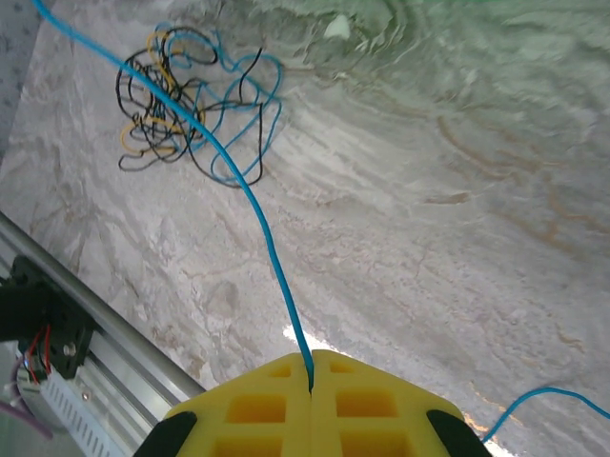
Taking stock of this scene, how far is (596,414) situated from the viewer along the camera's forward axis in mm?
167

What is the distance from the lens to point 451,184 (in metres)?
0.211

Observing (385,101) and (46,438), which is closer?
(385,101)

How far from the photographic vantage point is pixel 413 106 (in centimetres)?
22.8

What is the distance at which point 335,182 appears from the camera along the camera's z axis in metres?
0.252

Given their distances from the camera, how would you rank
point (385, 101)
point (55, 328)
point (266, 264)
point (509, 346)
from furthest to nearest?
point (55, 328) → point (266, 264) → point (385, 101) → point (509, 346)

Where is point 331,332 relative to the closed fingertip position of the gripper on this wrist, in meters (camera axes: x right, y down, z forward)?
(0.015, 0.032, 0.147)

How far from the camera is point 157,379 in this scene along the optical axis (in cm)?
32.0

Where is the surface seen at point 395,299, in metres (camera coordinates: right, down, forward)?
(0.053, 0.042, 0.221)

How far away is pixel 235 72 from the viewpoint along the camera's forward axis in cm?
31.4

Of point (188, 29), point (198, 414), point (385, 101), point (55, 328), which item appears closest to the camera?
point (198, 414)

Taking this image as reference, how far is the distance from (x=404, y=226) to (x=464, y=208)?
0.115 feet

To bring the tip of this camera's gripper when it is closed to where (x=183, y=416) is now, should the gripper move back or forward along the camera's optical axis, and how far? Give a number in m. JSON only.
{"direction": "back", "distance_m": 0.030}

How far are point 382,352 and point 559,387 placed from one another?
0.088 meters

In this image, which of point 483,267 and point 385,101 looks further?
point 385,101

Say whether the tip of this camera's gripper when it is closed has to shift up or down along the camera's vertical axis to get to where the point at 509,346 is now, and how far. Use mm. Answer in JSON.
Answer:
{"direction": "down", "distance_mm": 24}

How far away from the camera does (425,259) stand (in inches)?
8.42

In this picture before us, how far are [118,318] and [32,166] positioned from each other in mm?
291

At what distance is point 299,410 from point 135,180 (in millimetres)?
362

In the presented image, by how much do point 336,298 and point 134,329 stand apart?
0.718 ft

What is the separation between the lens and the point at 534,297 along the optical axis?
18.4cm

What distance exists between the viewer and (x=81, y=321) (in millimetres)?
379

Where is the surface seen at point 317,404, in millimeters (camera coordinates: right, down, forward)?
(2, 31, 66)

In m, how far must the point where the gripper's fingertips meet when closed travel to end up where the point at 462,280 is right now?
0.138

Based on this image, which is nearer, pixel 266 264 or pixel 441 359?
pixel 441 359

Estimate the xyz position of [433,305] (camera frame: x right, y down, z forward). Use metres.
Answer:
(0.071, 0.043, 0.209)

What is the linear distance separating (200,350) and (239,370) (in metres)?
0.044
